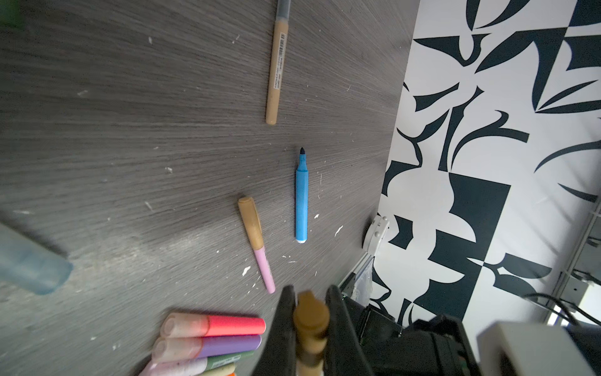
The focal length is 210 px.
pixel x=521, y=154 vs pixel x=186, y=296 closest	pixel x=186, y=296
camera-nearest of pixel x=162, y=142 and pixel x=161, y=362	pixel x=162, y=142
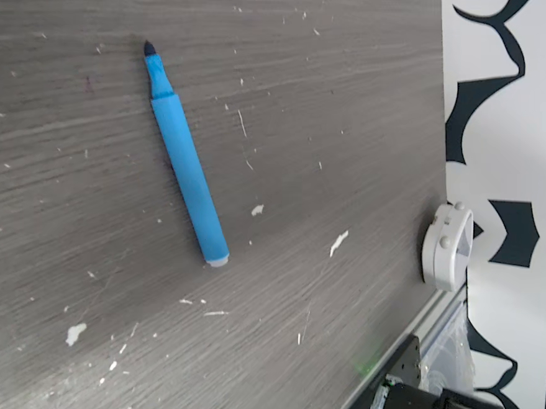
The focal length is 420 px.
pixel x=78, y=262 vs pixel x=467, y=252 closest	pixel x=78, y=262
camera-nearest of pixel x=319, y=120 and pixel x=92, y=12	pixel x=92, y=12
